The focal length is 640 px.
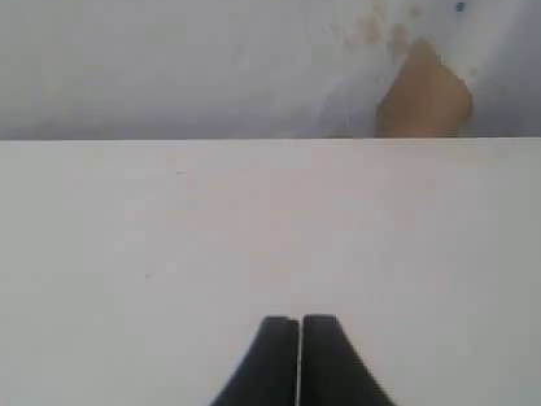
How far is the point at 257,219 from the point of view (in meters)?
0.56

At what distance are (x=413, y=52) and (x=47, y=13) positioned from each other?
0.41 metres

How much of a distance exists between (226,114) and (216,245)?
10.81 inches

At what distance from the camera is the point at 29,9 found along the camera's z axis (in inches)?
28.68

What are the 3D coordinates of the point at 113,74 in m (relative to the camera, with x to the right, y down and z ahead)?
(-0.185, -0.152, 0.755)

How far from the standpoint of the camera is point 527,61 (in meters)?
0.69

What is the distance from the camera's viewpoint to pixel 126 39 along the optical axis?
2.402ft

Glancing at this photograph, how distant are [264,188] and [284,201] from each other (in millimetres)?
36

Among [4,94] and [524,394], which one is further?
[4,94]

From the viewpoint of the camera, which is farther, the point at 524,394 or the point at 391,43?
the point at 391,43

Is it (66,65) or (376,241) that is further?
(66,65)

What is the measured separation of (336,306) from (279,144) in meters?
0.31

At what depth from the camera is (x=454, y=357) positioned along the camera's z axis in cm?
39.7

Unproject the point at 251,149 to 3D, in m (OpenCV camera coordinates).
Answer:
(-0.022, -0.060, 0.712)

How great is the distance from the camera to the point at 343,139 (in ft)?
2.38

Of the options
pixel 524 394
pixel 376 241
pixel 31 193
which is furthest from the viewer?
pixel 31 193

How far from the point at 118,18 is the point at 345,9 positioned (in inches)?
10.05

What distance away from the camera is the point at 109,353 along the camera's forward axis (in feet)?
1.37

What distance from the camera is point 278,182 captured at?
0.63 meters

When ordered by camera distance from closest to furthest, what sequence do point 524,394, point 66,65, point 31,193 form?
point 524,394 → point 31,193 → point 66,65

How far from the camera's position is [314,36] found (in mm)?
706

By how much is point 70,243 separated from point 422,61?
16.54 inches

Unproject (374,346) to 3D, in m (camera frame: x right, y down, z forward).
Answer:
(0.066, 0.091, 0.408)
